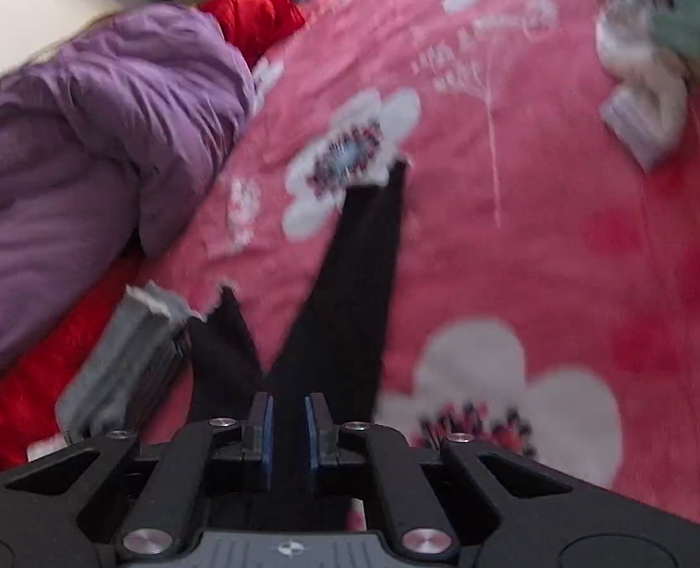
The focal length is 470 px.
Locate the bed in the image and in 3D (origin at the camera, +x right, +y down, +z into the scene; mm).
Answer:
(581, 256), at (166, -20, 312)

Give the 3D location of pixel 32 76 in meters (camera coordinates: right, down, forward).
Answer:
(-0.547, -0.377, 0.645)

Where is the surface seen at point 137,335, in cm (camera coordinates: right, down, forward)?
(-26.7, 6.6, 55.5)

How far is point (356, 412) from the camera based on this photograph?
1.222ft

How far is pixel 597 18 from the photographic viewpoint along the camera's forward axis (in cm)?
40.5

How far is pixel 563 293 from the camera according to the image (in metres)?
0.31

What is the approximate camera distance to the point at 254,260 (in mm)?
589

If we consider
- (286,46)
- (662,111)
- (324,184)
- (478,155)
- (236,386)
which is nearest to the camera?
(662,111)

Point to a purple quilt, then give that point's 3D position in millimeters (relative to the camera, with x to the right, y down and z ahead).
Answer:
(58, 193), at (-507, -165, 712)

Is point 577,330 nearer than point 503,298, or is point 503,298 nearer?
point 577,330

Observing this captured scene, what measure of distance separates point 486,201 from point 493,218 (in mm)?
21

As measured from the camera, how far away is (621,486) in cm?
22.8

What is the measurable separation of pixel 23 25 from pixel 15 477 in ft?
6.24

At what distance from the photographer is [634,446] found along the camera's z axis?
0.23m

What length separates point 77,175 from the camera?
72.6cm

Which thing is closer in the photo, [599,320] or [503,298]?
[599,320]

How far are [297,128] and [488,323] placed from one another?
48.3 centimetres

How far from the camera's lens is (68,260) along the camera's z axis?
70.7 centimetres

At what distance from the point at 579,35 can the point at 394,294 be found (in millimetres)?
341
